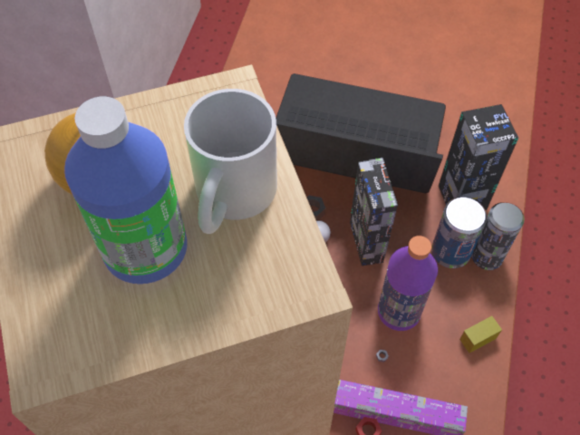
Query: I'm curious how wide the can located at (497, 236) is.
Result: My estimate is 0.050 metres.
